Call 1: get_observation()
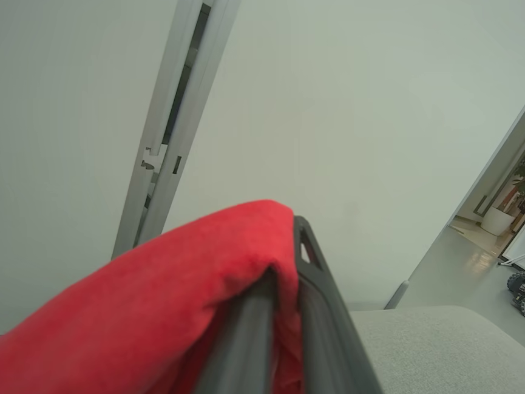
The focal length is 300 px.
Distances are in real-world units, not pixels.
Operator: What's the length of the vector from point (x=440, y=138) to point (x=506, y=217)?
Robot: 379.6 cm
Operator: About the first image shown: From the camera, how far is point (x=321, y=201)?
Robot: 74.1 cm
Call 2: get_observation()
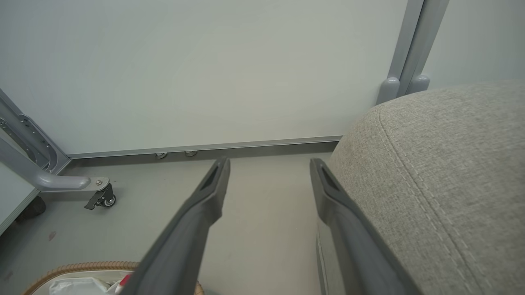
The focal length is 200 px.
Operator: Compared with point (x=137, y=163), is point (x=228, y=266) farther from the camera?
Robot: No
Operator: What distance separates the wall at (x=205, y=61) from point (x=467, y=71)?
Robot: 57.4 cm
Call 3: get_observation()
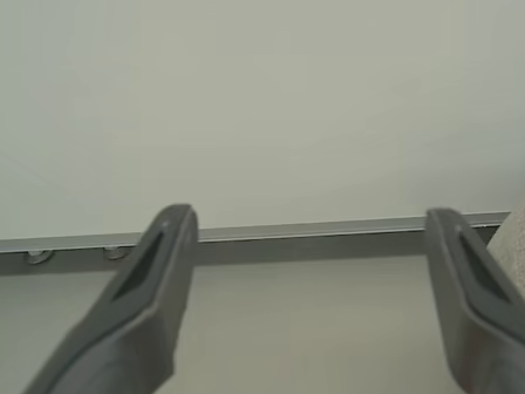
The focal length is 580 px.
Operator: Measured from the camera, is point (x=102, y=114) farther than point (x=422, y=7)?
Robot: Yes
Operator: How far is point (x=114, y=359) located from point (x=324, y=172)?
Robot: 52.9 cm
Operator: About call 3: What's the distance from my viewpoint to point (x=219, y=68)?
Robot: 53.2 cm
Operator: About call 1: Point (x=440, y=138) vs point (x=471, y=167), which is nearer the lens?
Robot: Point (x=440, y=138)
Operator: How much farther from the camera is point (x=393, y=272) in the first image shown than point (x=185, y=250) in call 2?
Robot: 100.2 cm
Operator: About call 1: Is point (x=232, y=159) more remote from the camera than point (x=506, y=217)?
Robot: No
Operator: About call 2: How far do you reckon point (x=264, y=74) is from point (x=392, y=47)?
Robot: 26.5 cm
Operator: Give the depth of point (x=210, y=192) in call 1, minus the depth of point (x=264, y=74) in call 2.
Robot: 16.4 cm
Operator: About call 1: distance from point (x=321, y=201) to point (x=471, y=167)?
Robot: 59.0 cm
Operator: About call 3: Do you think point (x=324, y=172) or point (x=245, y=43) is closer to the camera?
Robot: Point (x=245, y=43)
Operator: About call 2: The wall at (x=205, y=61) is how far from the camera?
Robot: 42.5 cm
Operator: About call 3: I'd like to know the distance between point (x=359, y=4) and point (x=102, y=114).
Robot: 27.0 cm
